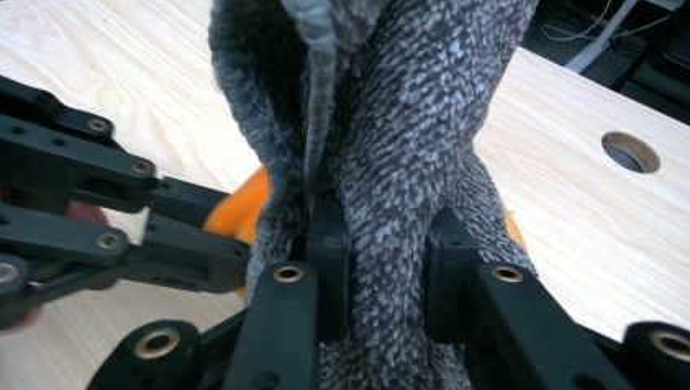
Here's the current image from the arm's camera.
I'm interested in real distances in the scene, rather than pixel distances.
Prompt: Quick check: how far is point <646, 58> from point <204, 74>? Roughly is fine. Say it as you would aloud.
Response: One thousand one hundred sixty-nine millimetres

Prompt: is point <353, 46> more distant from the lens than point <204, 74>
Response: No

Prompt: Work out how far the fuzzy grey knitted cloth located at <392, 128> is from the camera's viewpoint. Roughly is fine. Say it as you would aloud.
Response: Seventy-five millimetres

Prompt: Point <251, 113> or point <154, 143>: which one is farther away from the camera?
Response: Point <154, 143>

